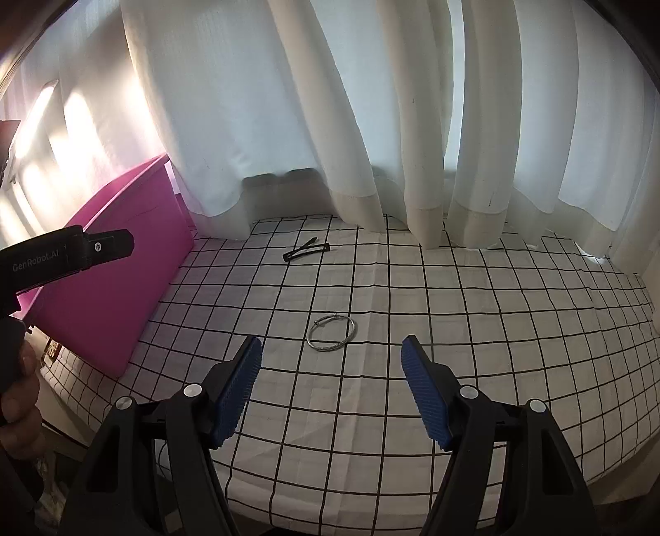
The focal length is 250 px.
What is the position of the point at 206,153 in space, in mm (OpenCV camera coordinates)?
(-181, -187, 303)

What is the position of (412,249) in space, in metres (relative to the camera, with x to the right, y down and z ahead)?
(0.114, -0.046, 0.348)

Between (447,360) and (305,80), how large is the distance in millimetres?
344

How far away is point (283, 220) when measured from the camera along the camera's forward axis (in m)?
0.447

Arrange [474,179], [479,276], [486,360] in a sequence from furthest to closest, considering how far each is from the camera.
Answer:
1. [479,276]
2. [474,179]
3. [486,360]

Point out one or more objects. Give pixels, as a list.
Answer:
- silver bangle [332, 334]

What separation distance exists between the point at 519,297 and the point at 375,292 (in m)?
0.197

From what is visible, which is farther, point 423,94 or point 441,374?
point 423,94

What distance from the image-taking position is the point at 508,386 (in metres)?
0.201

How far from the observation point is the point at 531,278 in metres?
0.281

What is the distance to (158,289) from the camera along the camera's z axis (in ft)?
1.133

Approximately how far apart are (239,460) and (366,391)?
0.147 metres

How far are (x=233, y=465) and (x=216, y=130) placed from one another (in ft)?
1.428

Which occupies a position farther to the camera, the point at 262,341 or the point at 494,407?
the point at 262,341

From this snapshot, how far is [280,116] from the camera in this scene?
0.319 m

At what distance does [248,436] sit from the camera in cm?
21.0

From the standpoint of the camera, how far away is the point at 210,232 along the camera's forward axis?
43.3 centimetres

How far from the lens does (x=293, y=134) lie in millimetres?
338
